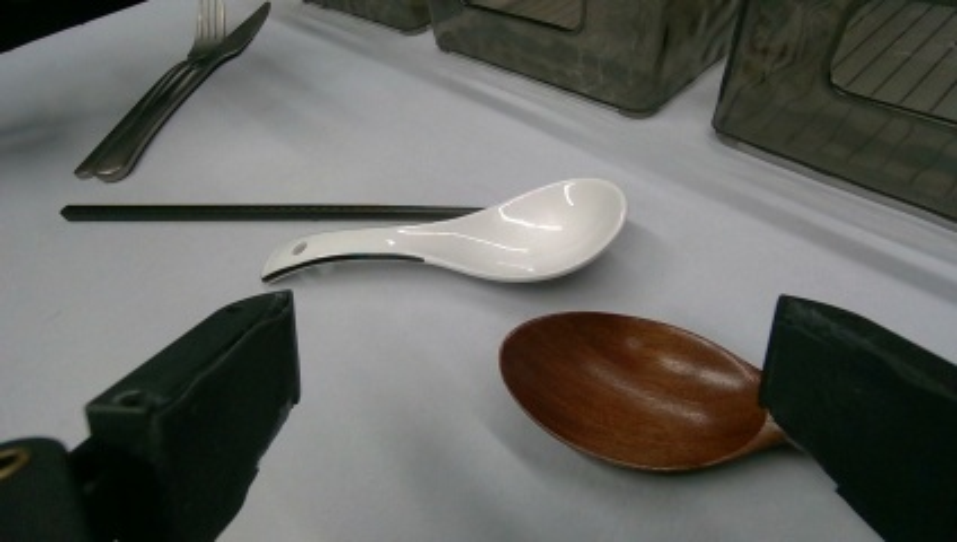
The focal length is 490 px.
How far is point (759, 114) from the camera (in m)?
0.179
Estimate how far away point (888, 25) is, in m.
0.232
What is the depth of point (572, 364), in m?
0.127
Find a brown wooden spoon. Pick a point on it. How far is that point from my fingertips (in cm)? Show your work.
Where the fingertips would meet: pixel (516, 299), depth ≈ 11.2 cm
Brown wooden spoon: pixel (628, 387), depth ≈ 12.5 cm
Forward = object depth - fingertip depth = 12.5 - 11.2 = 1.3 cm
Right of the fingertips ≈ 2.9 cm
Down from the fingertips ≈ 2.3 cm
Total distance = √(forward² + right² + down²) = √(1.3² + 2.9² + 2.3²) = 3.9 cm
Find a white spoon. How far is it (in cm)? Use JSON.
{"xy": [522, 242], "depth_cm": 16.4}
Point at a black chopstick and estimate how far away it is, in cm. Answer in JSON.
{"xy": [77, 213], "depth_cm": 23.5}
